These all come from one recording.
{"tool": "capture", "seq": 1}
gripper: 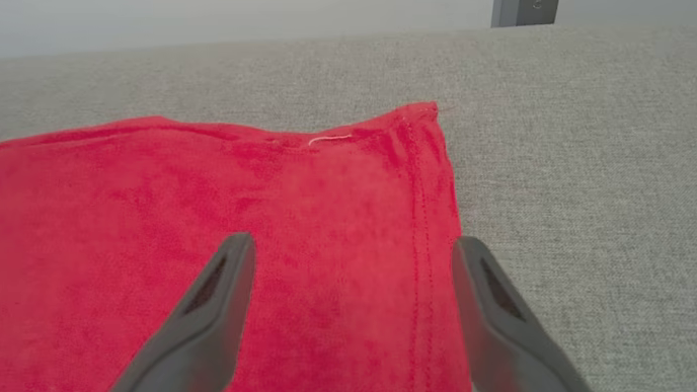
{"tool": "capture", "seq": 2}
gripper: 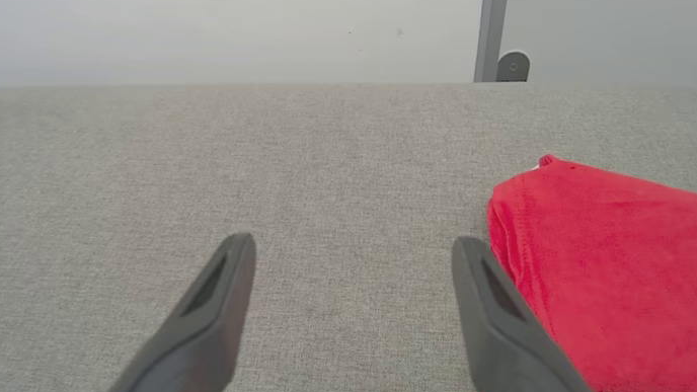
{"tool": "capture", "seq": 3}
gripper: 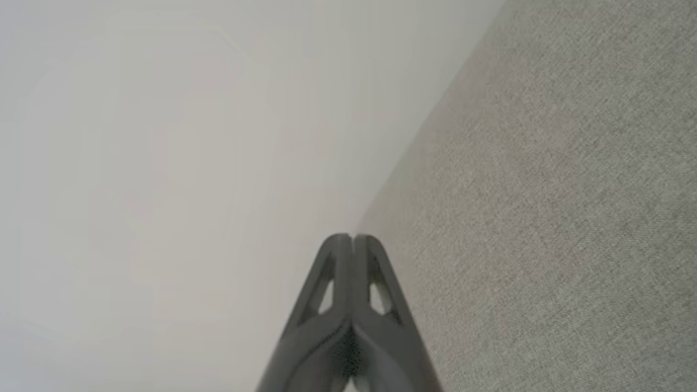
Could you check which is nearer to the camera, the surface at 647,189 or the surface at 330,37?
surface at 647,189
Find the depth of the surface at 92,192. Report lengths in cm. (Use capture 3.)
59.5
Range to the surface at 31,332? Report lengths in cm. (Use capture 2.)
27.3
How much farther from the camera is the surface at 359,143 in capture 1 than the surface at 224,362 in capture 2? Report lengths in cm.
14.6
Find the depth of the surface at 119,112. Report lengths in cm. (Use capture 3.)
54.7
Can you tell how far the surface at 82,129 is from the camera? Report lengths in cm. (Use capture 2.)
41.3
